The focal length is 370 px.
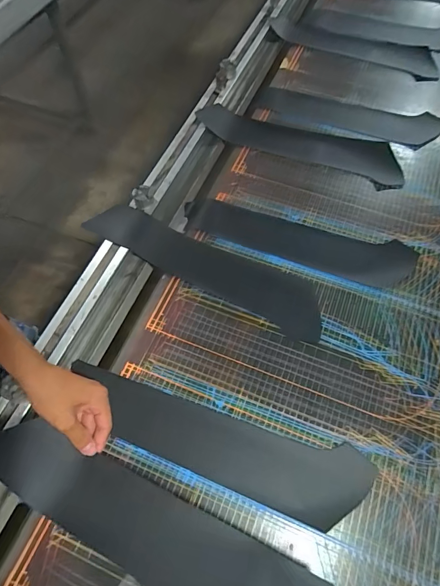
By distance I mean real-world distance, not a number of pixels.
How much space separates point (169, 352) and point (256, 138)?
21.19 inches

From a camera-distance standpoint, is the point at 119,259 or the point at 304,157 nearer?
the point at 119,259

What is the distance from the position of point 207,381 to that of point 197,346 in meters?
0.062

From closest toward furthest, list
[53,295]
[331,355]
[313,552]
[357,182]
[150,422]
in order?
[313,552], [150,422], [331,355], [357,182], [53,295]

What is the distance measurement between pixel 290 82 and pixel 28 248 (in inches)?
49.66

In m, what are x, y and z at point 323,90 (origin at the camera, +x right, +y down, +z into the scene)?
(0.259, -0.507, 0.927)

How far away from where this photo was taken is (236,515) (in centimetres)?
49.6

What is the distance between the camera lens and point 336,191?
77.7cm

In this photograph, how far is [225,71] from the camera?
34.03 inches

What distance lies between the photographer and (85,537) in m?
0.410

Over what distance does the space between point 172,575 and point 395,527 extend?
30.2cm

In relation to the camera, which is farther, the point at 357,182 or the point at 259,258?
the point at 357,182

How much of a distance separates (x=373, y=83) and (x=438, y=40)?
13.84 inches

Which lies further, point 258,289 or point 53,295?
point 53,295

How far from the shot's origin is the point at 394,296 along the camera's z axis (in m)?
0.662

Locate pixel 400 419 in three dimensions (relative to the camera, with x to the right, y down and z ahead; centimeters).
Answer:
(27.5, 19.3, 55.8)

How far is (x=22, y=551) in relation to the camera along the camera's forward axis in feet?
1.595

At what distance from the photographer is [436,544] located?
48.2cm

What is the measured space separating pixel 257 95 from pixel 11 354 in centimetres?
87.4

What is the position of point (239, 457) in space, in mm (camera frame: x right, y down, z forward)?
(27, 235, 528)

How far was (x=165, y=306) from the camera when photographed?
2.139 ft

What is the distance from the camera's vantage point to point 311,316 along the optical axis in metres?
0.622

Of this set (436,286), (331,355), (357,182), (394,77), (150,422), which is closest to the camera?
(150,422)
